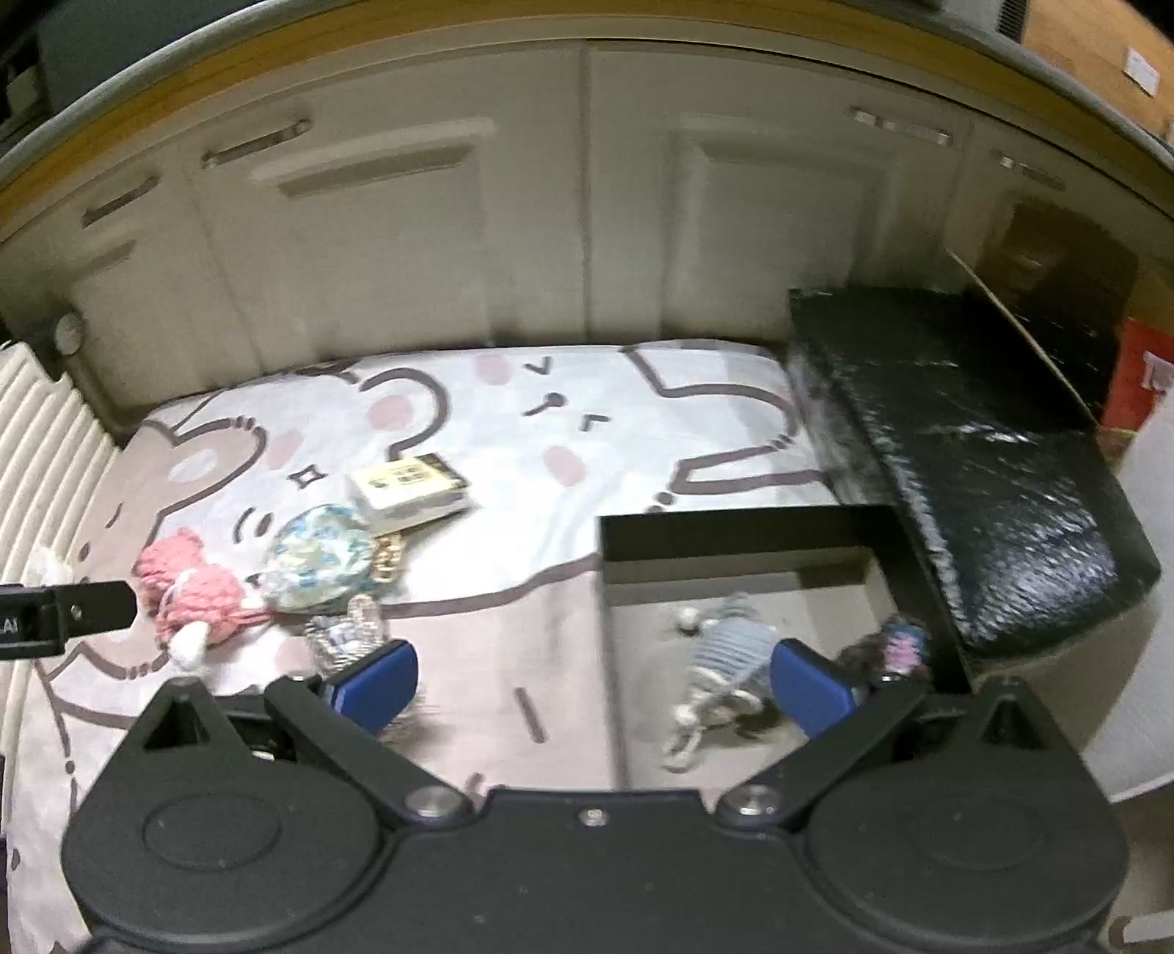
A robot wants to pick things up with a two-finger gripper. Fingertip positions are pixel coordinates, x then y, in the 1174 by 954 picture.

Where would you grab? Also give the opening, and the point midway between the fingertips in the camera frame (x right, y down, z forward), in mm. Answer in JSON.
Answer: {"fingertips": [[361, 462], [395, 539]], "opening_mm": 82, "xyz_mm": [-150, -7, 350]}

